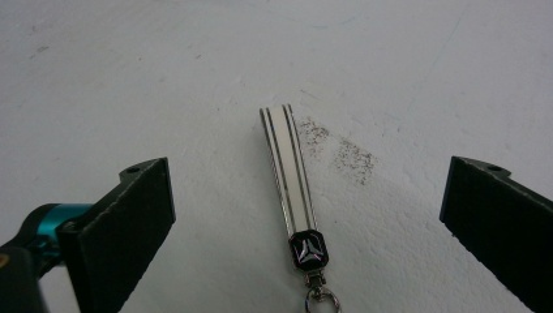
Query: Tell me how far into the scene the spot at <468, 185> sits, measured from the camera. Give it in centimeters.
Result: 8.1 cm
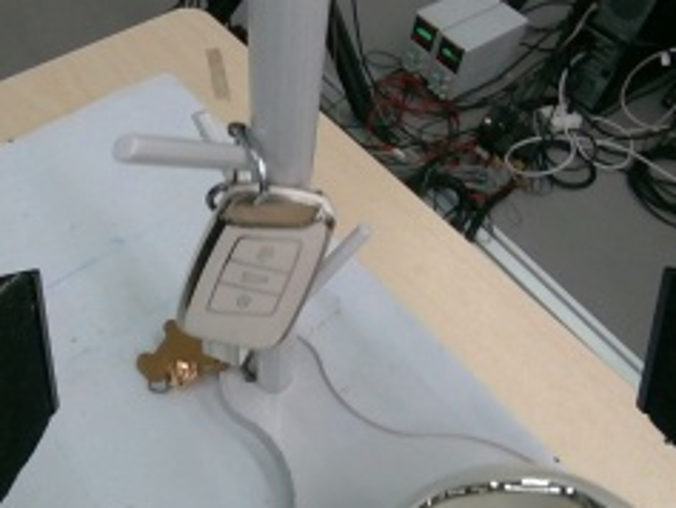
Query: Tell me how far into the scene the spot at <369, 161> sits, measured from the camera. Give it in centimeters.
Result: 47.6 cm
